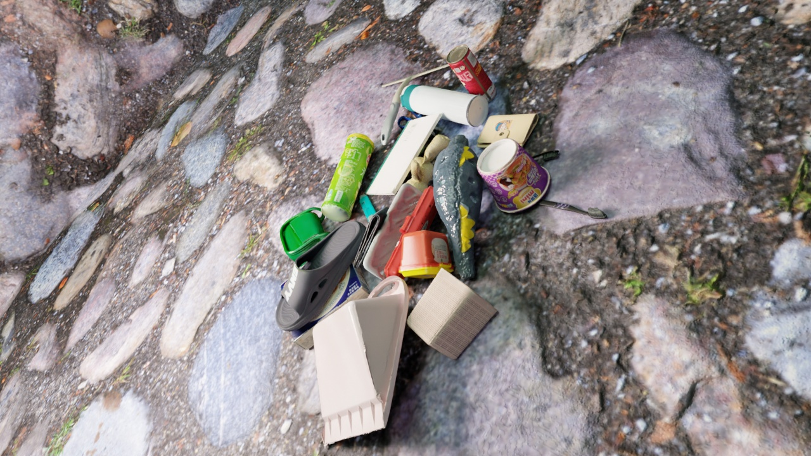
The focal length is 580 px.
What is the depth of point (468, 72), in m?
1.223
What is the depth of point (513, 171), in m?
0.991
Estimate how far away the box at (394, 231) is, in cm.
113.8
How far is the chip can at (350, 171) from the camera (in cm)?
137.1
